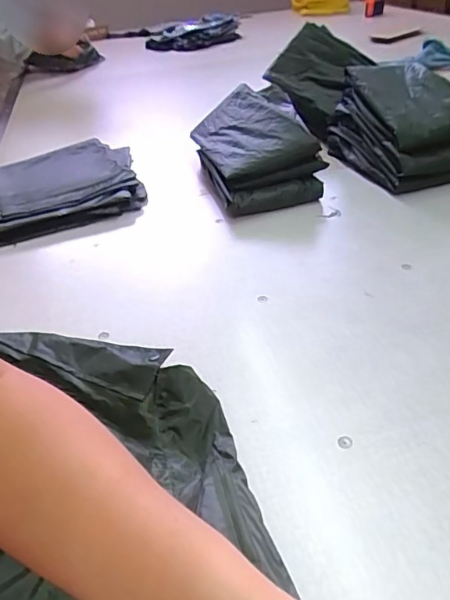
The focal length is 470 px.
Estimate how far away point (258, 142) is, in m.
0.889
